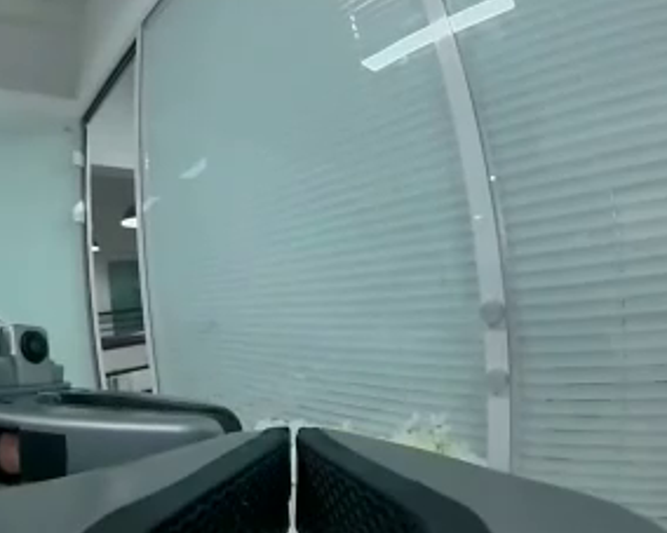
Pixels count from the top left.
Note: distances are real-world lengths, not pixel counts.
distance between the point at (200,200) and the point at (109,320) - 1.195 m
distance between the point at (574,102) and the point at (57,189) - 1.916 m
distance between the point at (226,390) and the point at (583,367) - 0.705 m
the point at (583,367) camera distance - 0.397 m
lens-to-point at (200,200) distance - 0.815 m
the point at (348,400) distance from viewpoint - 0.595 m
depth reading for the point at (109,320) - 1.578 m
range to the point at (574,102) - 0.390 m
